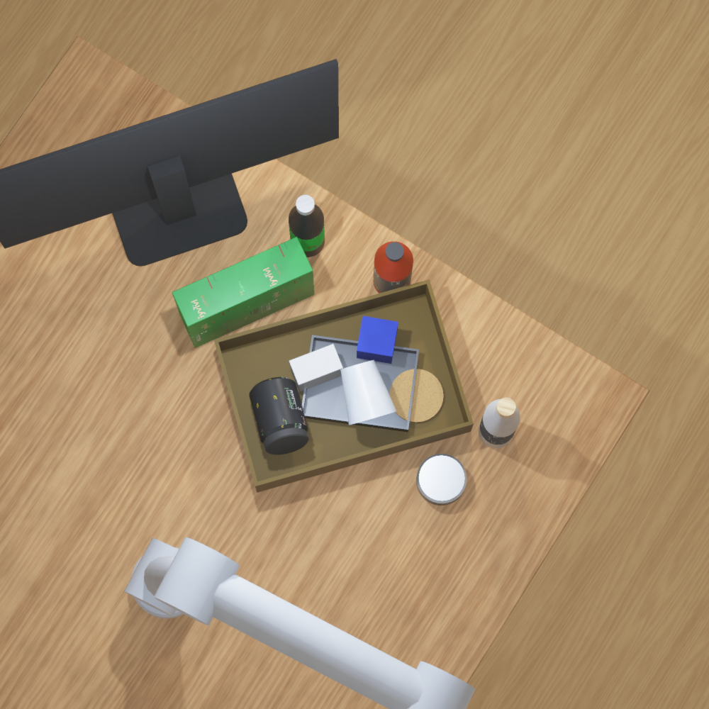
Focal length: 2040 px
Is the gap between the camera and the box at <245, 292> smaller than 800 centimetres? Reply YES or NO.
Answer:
YES
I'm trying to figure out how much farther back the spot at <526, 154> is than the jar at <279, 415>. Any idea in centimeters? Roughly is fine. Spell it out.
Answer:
one hundred fourteen centimetres
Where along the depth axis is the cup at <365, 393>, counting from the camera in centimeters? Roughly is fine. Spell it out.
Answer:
three hundred thirty-nine centimetres
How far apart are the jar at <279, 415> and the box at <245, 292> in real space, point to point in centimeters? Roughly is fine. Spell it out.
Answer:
twenty-one centimetres
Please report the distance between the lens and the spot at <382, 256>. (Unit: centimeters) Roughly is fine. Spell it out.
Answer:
three hundred thirty-eight centimetres
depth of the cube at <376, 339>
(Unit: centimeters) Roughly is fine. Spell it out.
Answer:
three hundred forty-five centimetres
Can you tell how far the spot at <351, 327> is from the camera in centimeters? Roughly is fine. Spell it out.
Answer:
three hundred fifty-two centimetres
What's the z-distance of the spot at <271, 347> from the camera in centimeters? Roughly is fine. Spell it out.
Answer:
three hundred fifty-one centimetres
